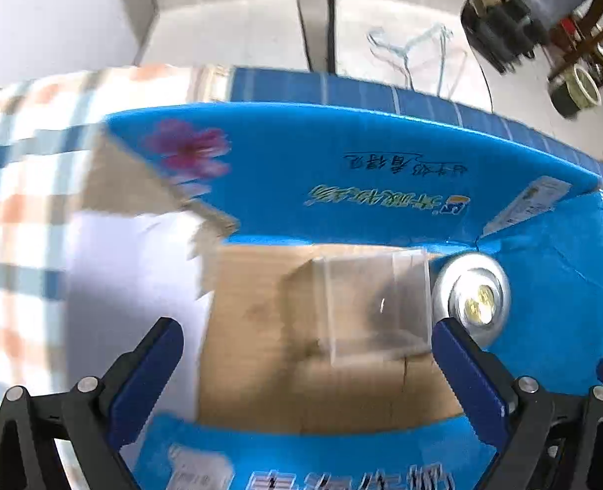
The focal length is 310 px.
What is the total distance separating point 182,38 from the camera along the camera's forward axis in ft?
1.993

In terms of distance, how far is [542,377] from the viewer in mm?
180

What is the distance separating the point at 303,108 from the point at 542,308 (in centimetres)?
24.5

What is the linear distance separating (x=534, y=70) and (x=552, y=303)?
187.8 cm

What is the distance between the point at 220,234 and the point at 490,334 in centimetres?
22.8

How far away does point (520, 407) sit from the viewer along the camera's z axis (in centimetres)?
5.7

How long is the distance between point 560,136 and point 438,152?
173.3cm

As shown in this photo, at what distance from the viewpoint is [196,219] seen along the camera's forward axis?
8.24 inches

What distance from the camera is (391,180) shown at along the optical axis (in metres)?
0.188

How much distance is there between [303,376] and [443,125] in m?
0.210

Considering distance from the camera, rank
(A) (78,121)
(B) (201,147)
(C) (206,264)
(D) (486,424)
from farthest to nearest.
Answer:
(A) (78,121) → (C) (206,264) → (B) (201,147) → (D) (486,424)

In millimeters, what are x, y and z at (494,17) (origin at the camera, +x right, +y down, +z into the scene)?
(949, -1105, 945)

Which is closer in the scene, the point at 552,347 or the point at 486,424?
the point at 486,424

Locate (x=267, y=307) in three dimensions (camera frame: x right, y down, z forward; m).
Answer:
(-0.027, 0.050, 0.238)

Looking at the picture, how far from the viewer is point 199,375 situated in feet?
0.735

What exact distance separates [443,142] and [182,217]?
17.5cm

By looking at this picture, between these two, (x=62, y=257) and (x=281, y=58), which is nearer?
(x=62, y=257)

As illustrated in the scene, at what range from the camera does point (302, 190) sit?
0.199 metres

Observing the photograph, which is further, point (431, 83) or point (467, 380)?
point (431, 83)

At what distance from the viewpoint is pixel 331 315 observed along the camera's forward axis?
0.241m

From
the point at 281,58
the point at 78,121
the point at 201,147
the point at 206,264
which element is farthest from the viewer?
the point at 281,58

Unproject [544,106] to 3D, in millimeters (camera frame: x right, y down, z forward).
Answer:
(1344, -745, 1145)

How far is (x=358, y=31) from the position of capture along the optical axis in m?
0.617
